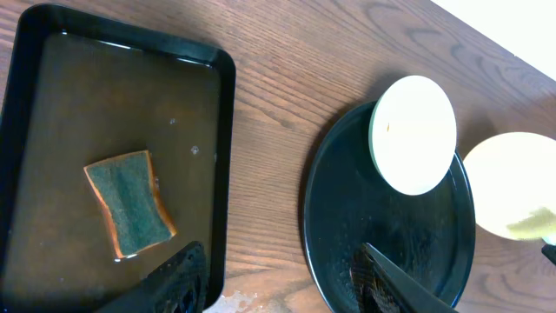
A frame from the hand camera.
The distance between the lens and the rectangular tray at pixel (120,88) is 29.2 centimeters.
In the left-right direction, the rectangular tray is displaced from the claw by 16.6 centimeters left.
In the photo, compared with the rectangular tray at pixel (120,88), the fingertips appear lower.
